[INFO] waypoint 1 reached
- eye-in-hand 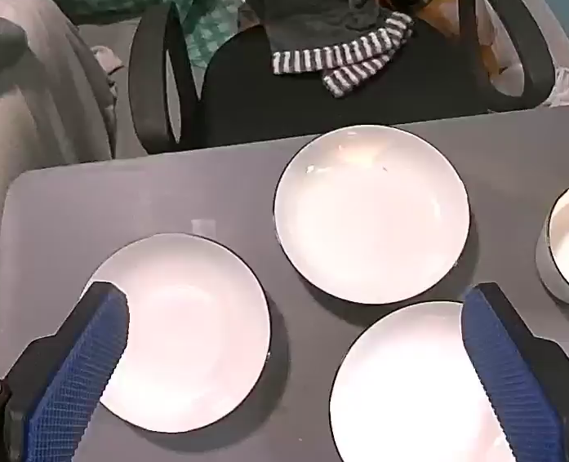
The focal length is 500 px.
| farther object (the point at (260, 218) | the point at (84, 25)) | the point at (84, 25) |
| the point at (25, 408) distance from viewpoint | 7.6 cm |
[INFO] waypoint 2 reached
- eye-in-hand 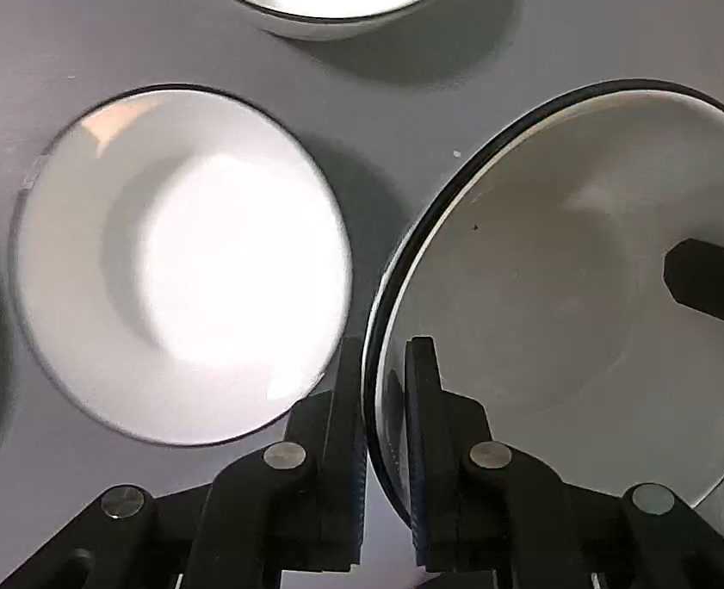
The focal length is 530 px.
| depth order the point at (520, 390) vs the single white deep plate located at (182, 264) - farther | the single white deep plate located at (182, 264) |
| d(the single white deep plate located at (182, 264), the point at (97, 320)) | 3.9 cm |
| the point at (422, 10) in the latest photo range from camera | 20.3 cm |
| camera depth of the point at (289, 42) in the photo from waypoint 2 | 19.7 cm |
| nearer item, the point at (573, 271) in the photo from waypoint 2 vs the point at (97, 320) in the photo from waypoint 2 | the point at (573, 271) in the photo from waypoint 2 |
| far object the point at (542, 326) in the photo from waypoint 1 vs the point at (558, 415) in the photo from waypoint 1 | the point at (542, 326) in the photo from waypoint 1 |
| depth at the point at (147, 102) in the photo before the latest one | 59.7 cm |
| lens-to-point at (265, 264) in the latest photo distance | 19.0 cm |
